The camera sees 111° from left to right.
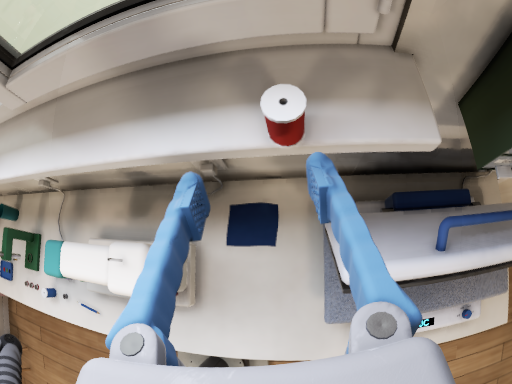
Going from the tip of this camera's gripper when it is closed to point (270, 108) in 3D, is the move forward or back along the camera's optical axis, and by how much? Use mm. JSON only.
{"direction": "forward", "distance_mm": 41}

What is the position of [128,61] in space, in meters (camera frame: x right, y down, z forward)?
(-0.166, -0.170, 0.286)

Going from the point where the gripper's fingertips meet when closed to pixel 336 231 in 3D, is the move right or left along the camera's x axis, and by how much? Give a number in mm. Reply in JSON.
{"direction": "right", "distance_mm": 40}

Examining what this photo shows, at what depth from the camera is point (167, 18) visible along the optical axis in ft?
0.751

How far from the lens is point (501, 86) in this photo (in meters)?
0.234

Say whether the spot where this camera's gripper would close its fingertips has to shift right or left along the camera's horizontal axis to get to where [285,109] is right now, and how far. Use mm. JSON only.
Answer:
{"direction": "right", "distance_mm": 25}

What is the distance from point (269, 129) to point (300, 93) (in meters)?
0.047

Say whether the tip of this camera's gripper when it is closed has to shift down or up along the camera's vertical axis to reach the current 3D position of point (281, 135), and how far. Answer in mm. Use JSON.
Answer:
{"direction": "up", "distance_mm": 48}

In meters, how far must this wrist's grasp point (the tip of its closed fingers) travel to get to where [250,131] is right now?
0.117

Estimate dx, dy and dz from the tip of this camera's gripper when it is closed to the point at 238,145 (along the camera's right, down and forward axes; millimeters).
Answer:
(-19, -45, 99)

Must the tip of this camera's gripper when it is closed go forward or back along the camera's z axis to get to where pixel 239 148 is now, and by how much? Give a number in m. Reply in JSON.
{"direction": "forward", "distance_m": 0.100}

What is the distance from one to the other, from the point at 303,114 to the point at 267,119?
3.2 centimetres

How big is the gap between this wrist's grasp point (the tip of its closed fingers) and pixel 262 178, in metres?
0.624

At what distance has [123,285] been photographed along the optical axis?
1.507ft

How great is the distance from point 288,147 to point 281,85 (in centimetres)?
6.5

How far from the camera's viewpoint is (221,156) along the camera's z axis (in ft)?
0.967

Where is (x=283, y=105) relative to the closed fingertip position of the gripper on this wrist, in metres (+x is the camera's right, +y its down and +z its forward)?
(0.023, -0.069, 0.040)

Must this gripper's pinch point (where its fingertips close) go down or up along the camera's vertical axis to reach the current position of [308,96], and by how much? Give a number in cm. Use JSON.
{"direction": "up", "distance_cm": 10.3}

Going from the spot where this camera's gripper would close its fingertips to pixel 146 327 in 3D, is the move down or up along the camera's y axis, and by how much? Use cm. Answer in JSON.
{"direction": "down", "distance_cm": 5.0}

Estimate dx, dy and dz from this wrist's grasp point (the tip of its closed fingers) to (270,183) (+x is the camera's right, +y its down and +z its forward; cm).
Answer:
(4.1, -2.0, 57.5)
